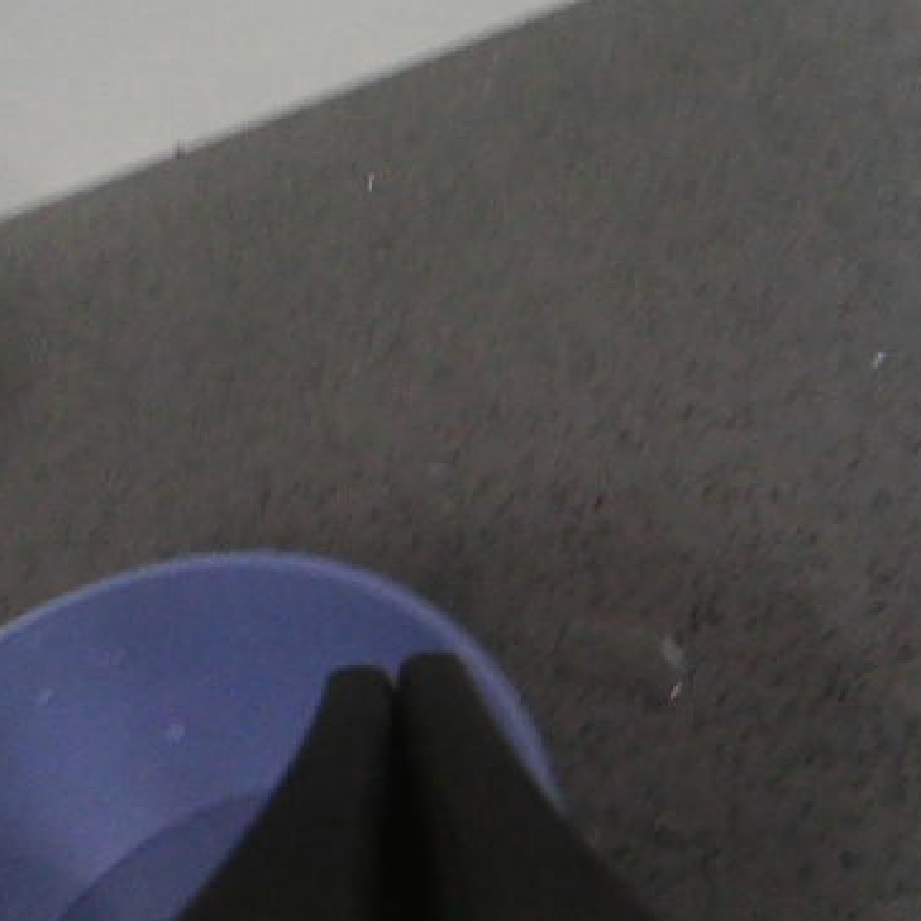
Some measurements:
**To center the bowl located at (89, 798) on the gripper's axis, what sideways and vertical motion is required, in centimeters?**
6.5 centimeters to the left, 9.7 centimeters down

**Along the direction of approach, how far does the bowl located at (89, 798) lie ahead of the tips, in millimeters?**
about 120 millimeters

